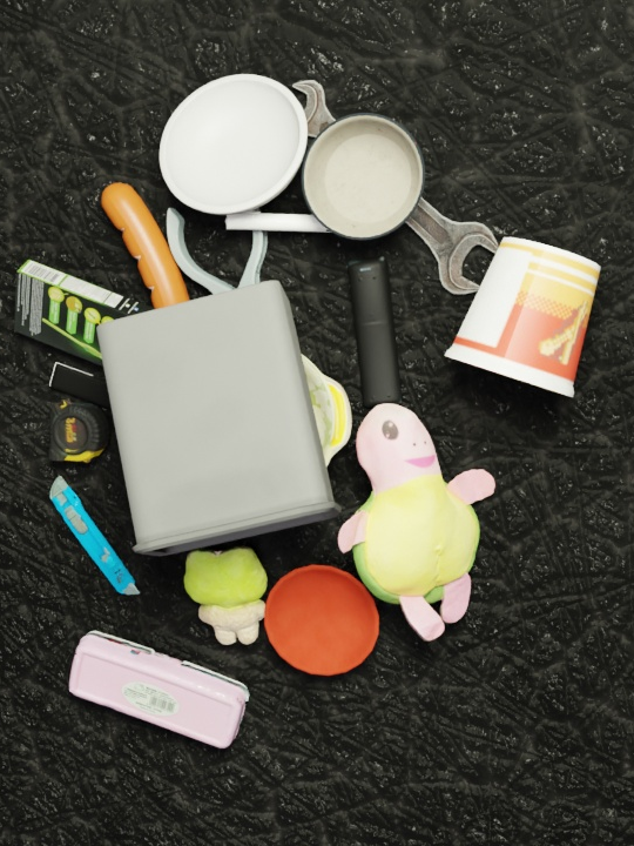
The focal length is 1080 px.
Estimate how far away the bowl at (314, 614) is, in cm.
114.9
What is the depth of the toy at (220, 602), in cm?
116.3
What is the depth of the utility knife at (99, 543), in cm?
120.2
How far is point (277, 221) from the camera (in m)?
1.060
